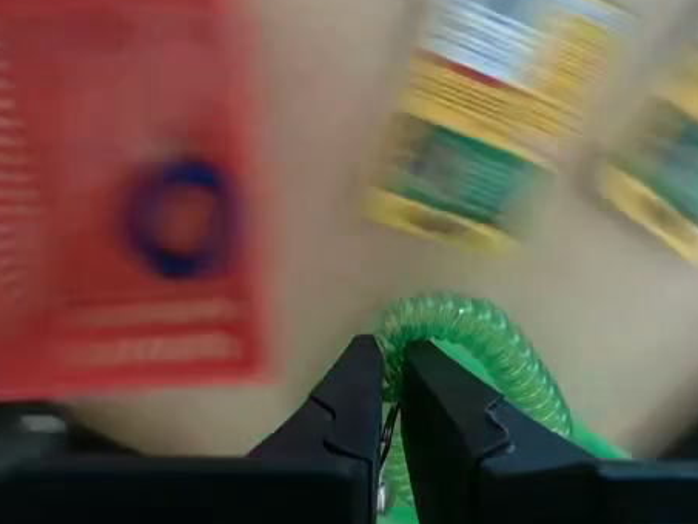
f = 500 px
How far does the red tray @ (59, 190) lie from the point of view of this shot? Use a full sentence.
In camera coordinates, the red tray @ (59, 190) has a depth of 21.1cm.
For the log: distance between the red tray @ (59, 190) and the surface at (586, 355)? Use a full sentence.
The direct distance between the red tray @ (59, 190) and the surface at (586, 355) works out to 27.1cm.
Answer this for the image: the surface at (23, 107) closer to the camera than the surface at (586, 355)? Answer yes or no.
yes
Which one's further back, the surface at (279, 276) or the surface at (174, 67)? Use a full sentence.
Comparing the surface at (174, 67) and the surface at (279, 276), the more distant object is the surface at (279, 276).
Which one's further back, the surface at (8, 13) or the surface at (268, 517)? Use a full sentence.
Of the surface at (8, 13) and the surface at (268, 517), the more remote from the camera is the surface at (8, 13).
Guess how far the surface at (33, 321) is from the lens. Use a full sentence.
The z-distance from the camera to the surface at (33, 321) is 20.2cm.
